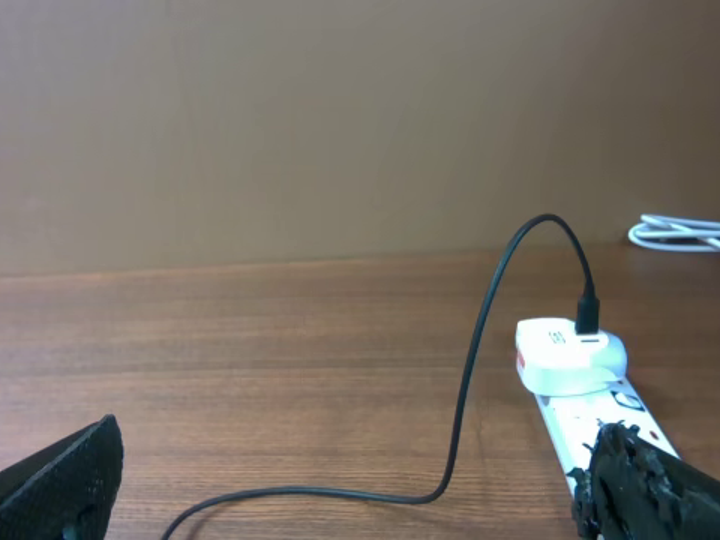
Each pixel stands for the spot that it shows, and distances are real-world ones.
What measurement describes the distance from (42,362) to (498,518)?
43.6cm

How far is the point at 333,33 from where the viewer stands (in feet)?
1.715

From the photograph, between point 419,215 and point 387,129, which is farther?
point 419,215

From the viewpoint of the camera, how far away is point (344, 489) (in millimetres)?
306

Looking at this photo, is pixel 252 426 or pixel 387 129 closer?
pixel 252 426

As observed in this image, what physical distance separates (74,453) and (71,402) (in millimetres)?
393

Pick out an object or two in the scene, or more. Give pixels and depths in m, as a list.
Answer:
- charger (570,360): 0.326 m
- socket (587,405): 0.321 m

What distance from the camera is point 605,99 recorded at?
0.544m

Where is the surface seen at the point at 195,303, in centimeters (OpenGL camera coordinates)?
(-18.7, -3.9, -55.4)

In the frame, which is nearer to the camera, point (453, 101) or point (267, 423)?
point (267, 423)

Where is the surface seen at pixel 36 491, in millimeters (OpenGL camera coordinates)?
(-47, -32, -70)

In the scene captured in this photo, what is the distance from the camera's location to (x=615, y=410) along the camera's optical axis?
12.41 inches

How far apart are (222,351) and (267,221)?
21.5 centimetres

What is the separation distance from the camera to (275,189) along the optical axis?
606 millimetres

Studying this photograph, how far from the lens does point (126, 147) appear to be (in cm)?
58.8

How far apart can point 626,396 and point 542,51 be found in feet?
1.239

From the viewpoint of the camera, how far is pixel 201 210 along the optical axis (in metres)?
0.621

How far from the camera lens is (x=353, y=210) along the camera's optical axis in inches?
24.25
